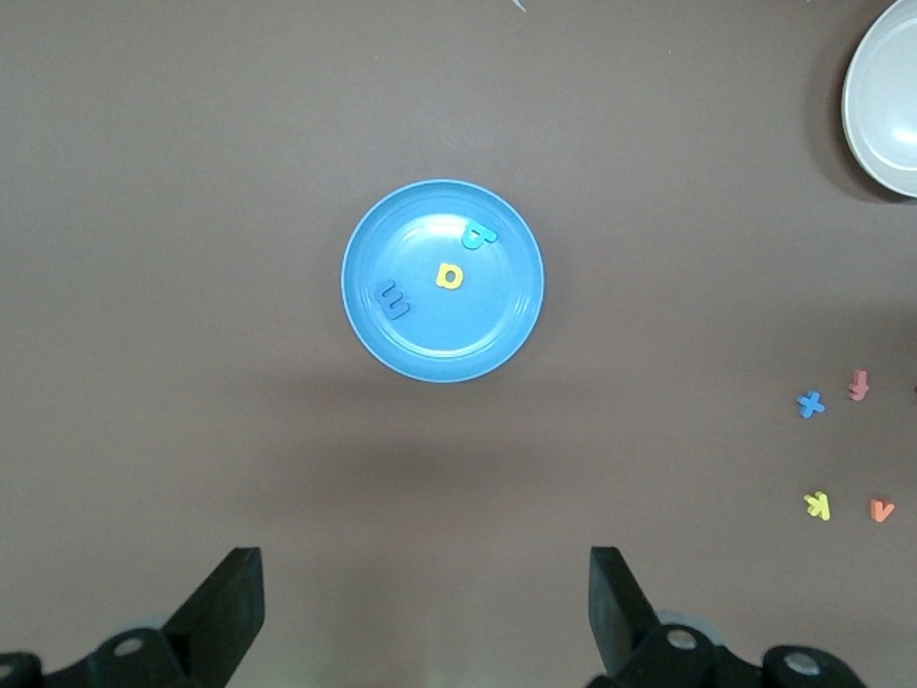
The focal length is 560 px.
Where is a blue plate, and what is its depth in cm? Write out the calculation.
Pixel: (444, 271)
Endpoints: (341, 280), (543, 280)
Apparent size = 543 - 341 = 202 px
Physical size ≈ 19.6 cm
Depth = focal length * physical size / apparent size = 560 * 19.6 / 202 = 54.3 cm
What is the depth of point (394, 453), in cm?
59.3
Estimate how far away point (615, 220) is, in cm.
56.0
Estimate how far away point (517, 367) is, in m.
0.583
